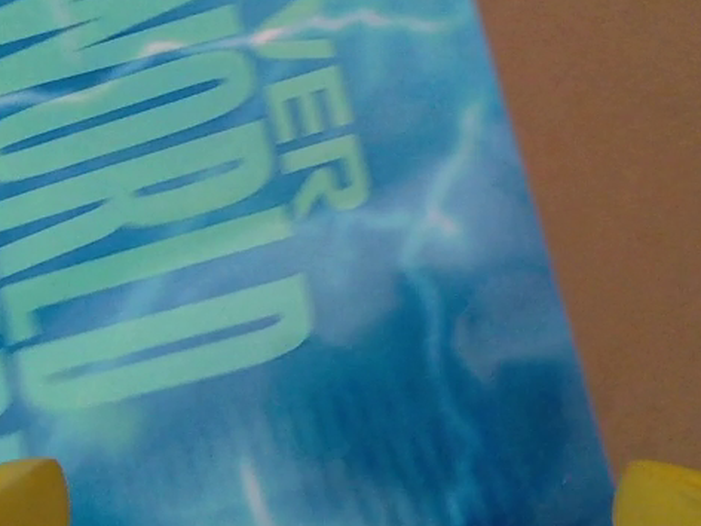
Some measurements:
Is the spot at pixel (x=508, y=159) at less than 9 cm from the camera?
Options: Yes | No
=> No
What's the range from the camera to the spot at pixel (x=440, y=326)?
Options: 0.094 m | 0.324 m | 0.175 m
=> 0.175 m
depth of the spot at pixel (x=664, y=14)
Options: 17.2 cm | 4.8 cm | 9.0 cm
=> 17.2 cm
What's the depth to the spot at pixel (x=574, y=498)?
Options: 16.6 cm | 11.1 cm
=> 16.6 cm
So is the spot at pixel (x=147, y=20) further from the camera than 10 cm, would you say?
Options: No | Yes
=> Yes
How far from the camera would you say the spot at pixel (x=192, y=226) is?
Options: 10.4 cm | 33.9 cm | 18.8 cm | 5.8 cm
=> 18.8 cm
